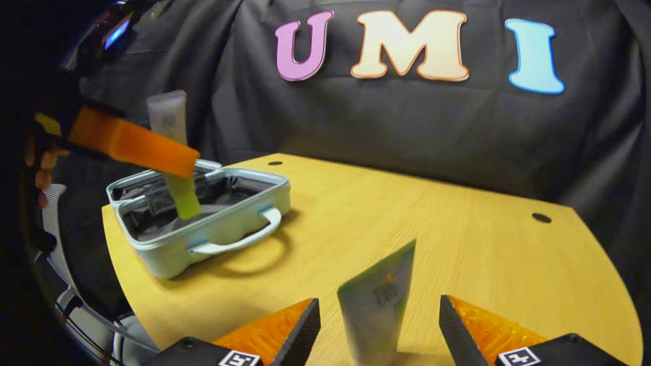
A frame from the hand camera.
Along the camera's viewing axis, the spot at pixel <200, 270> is 0.320 m out.
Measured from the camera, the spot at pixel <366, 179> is 0.711 m away.
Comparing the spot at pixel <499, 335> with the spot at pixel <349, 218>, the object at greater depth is the spot at pixel <349, 218>.
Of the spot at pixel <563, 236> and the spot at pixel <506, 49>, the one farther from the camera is the spot at pixel <506, 49>.
